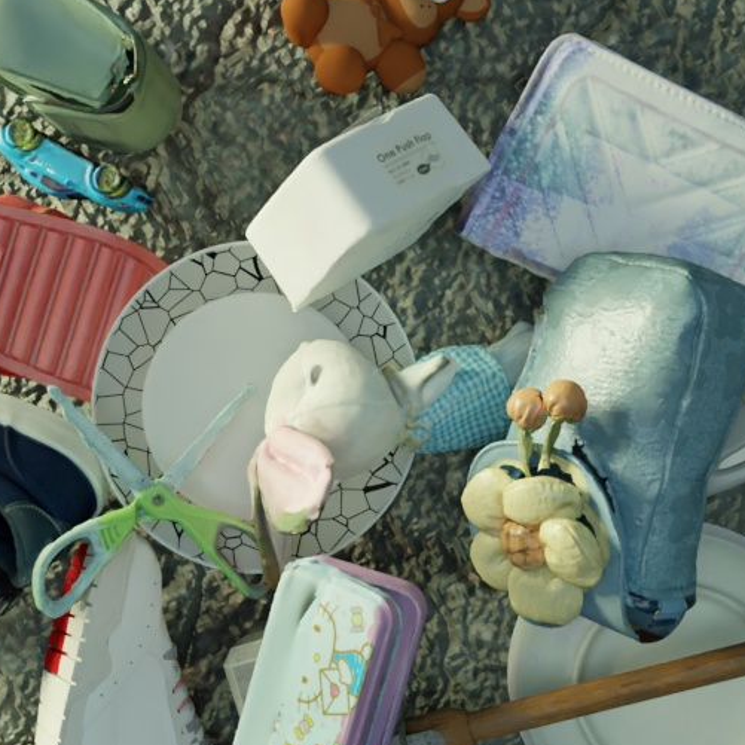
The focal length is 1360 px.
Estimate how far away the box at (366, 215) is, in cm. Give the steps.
Edges: (262, 264), (464, 130)
True size ≈ 13.1 cm
Size in the image = √((464 − 262)² + (264 − 130)²) = 242 px
Distance = focal length × true size / size in the image = 1360 × 13.1 / 242 = 73.6 cm
